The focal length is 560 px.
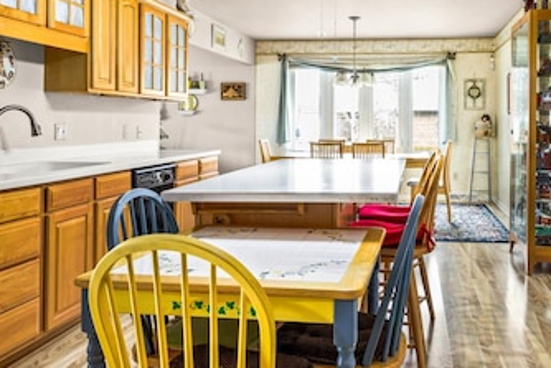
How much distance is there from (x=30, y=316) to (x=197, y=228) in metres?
1.24

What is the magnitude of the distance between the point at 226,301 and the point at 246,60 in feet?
22.7

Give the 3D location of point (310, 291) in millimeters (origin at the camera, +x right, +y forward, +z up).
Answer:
(92, 1398, -258)

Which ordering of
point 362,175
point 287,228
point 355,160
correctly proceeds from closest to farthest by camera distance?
point 287,228 → point 362,175 → point 355,160

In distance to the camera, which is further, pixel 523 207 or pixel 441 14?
pixel 441 14

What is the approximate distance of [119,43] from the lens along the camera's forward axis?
421 cm

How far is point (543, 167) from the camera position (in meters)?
4.03

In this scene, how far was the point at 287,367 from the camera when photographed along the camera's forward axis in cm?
155

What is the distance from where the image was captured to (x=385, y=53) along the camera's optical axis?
803 cm

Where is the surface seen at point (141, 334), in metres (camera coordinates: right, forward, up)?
(-0.29, 1.36, -0.33)

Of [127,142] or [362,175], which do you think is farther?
[127,142]

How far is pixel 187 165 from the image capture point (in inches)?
190

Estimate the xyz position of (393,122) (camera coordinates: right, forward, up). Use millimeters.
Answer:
(1770, 8224, 911)

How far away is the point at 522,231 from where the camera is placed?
433cm

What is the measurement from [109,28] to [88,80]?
45 centimetres

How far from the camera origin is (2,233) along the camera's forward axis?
2.76m

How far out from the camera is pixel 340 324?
4.55ft

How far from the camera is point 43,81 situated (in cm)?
396

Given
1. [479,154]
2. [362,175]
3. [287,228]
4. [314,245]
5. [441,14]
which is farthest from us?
[479,154]

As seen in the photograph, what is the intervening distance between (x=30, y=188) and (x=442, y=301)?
2425mm

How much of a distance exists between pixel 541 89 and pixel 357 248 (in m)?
2.97

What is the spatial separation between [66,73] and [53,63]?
11cm
